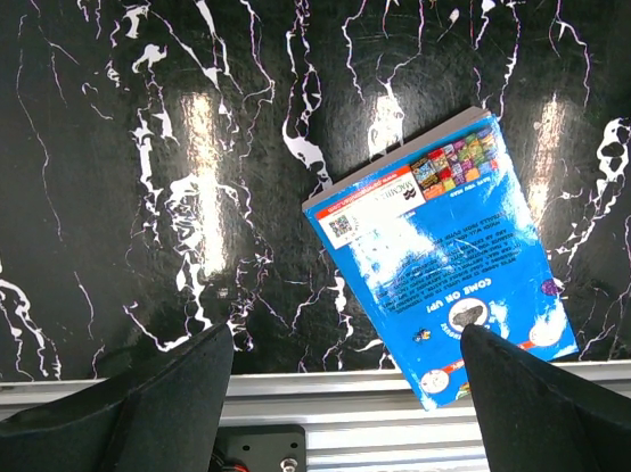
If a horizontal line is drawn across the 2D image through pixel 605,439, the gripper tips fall above it.
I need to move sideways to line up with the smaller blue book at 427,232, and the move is 0.048 metres to the right.
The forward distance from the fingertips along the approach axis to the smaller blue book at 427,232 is 0.133 metres.
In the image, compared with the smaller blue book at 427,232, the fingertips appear lower.
